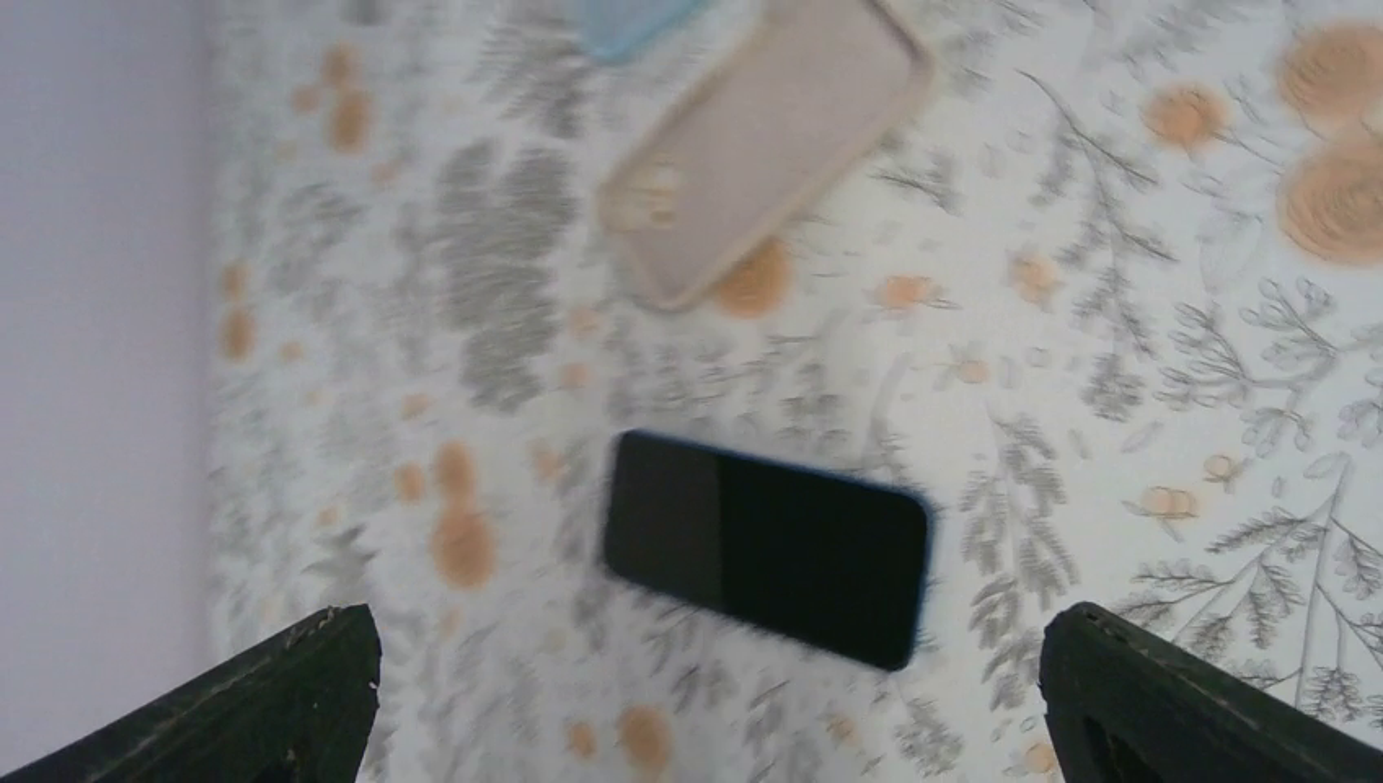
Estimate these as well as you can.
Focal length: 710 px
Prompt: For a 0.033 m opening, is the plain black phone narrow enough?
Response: Nope.

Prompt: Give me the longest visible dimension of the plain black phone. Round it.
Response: 0.15 m.

